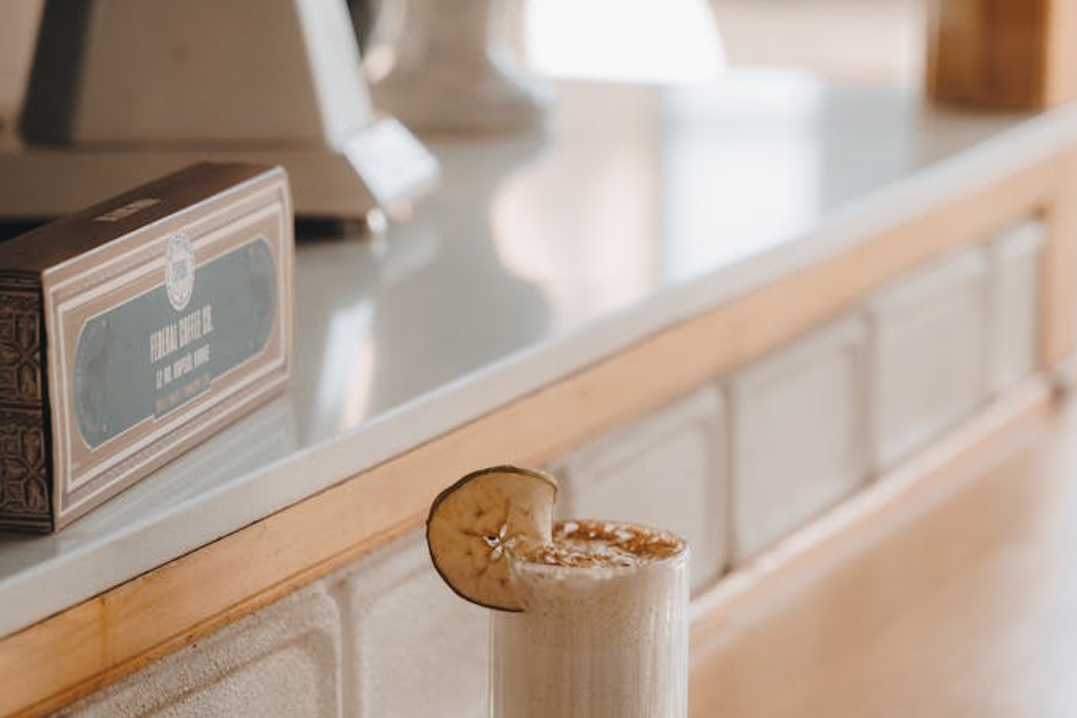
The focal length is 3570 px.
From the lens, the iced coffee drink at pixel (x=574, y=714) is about 1.22 m away.
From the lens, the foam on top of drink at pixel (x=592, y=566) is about 1.21 m away.
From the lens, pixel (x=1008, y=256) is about 2.00 m away.
